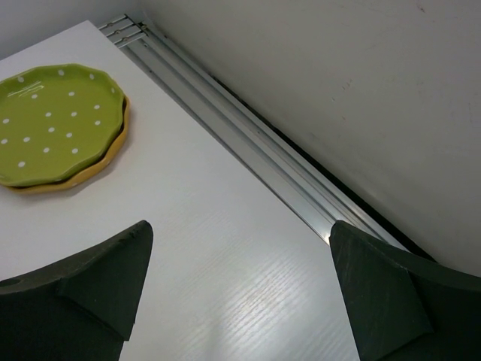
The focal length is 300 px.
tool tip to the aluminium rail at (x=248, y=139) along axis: 22 centimetres
